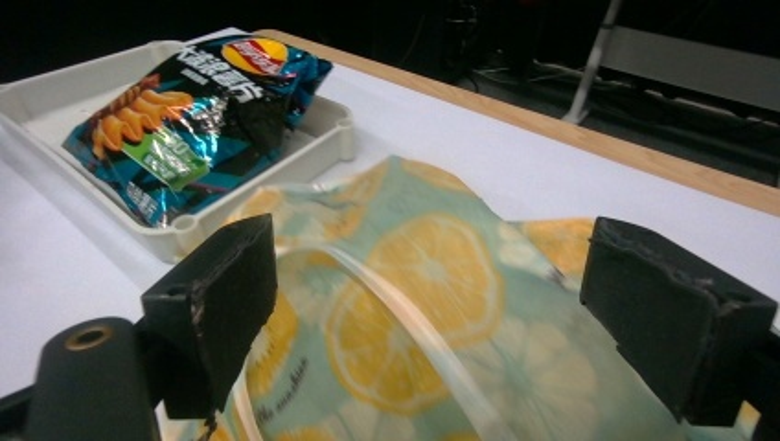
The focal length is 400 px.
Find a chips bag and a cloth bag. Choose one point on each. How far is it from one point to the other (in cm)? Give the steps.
Chips bag: at (184, 136), depth ≈ 29.4 cm
Cloth bag: at (385, 252), depth ≈ 14.8 cm
Offset across the image ≈ 16.7 cm
Depth offset = 29.4 - 14.8 = 14.6 cm
Total distance = sqrt(offset across the image^2 + depth offset^2) = sqrt(16.7^2 + 14.6^2) = 22.2 cm
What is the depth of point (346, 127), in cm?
35.2
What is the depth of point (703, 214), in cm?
34.1
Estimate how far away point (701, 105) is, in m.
1.758
